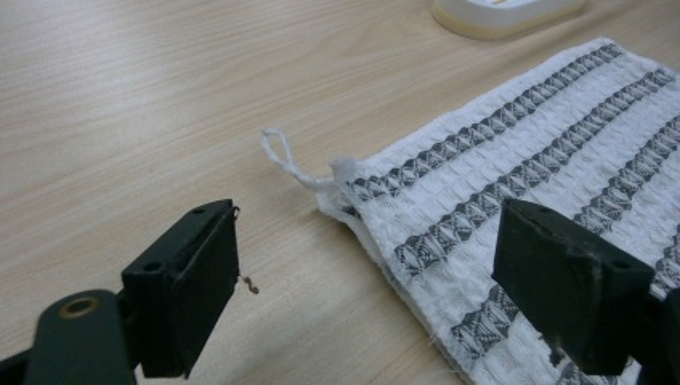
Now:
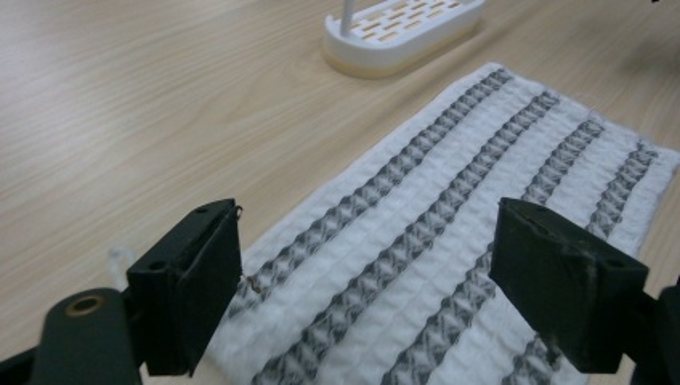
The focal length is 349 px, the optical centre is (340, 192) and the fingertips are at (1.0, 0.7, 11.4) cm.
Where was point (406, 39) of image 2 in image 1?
[519, 3]
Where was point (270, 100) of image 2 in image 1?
[384, 44]
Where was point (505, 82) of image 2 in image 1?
[617, 56]
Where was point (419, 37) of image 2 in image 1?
[532, 3]
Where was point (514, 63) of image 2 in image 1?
[626, 41]
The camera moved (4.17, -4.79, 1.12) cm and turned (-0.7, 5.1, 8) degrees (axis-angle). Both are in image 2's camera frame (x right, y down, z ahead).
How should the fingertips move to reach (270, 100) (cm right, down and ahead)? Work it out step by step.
Same point in image 1: (384, 44)
Lens distortion: small
Corrected for the turn = (384, 44) rotated by (0.7, -5.1, -8) degrees = (332, 37)
Shift in y = 37 - 100 = -63 px
Pixels from centre = 37 - 192 = -155 px
Depth = (focal length * move down - pixels from centre * move ahead) / shift = (349 * (-4.79) - (-155) * 1.12) / (-63) = (-1671.71 - (-173.6)) / (-63) = -1498.11 / (-63) = 23.8 cm
Right of the camera = (x - centre x) * depth / focal length = (270 - 340) * 23.8 / 349 = -4.8 cm
Down from the camera = (y - centre y) * depth / focal length = (100 - 192) * 23.8 / 349 = -6.3 cm
From the fingertips = (right, down, depth) - fingertips = (-4.8, -6.3, 23.8) - (1.0, 0.7, 11.4) = (-5.8, -7.0, 12.4) cm
Between the fingers? no
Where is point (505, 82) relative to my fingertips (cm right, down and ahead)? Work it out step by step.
Same point in image 1: (617, 56)
Lens distortion: small
Corrected for the turn = (617, 56) rotated by (0.7, -5.1, -8) degrees = (551, 26)
Shift in y = 26 - 82 = -56 px
Pixels from centre = 26 - 192 = -166 px
Depth = (focal length * move down - pixels from centre * move ahead) / shift = (349 * (-4.79) - (-166) * 1.12) / (-56) = (-1671.71 - (-185.92)) / (-56) = -1485.79 / (-56) = 26.5 cm
Right of the camera = (x - centre x) * depth / focal length = (505 - 340) * 26.5 / 349 = 12.5 cm
Down from the camera = (y - centre y) * depth / focal length = (82 - 192) * 26.5 / 349 = -8.4 cm
From the fingertips = (right, down, depth) - fingertips = (12.5, -8.4, 26.5) - (1.0, 0.7, 11.4) = (11.5, -9.1, 15.1) cm
Between the fingers? no
